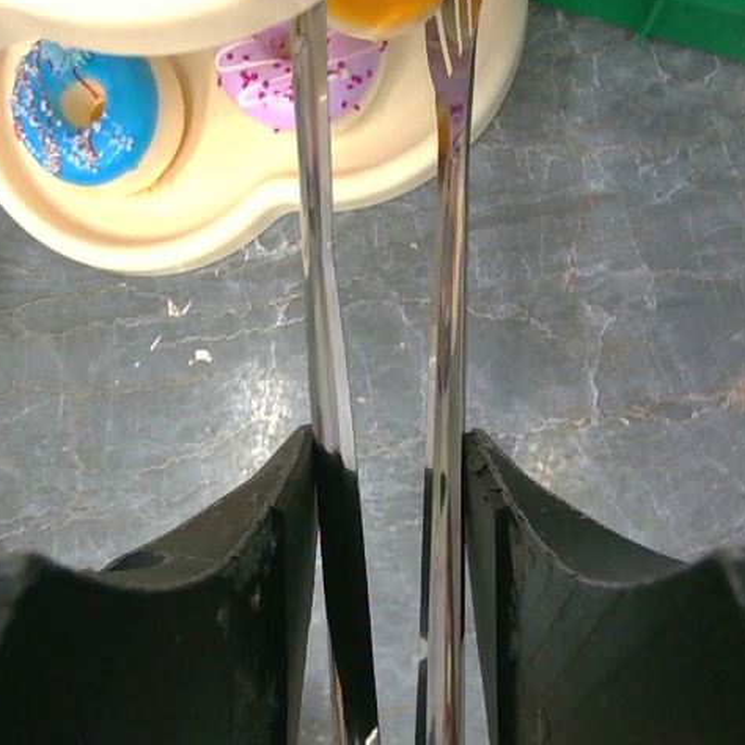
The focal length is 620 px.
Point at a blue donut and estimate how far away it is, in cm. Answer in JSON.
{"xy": [93, 154], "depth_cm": 24.2}
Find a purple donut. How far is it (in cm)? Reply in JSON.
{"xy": [253, 65], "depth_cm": 23.5}
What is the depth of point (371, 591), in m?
0.268
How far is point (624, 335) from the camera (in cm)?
25.1
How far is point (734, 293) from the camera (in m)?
0.245
